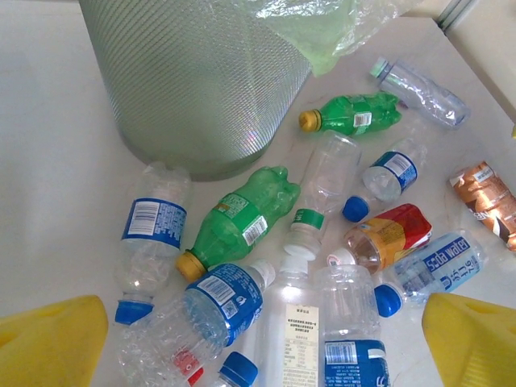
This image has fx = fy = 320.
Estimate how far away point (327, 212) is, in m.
0.370
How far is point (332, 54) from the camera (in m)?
0.246
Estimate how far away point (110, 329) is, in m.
0.295
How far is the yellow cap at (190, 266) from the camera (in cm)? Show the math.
Real span ≈ 2.0 cm
Edges: (182, 274), (198, 259)
Span in the image = √((198 − 182)² + (274 − 259)²) = 22 px
Depth = focal length × real span / span in the image = 320 × 2.0 / 22 = 29.1 cm
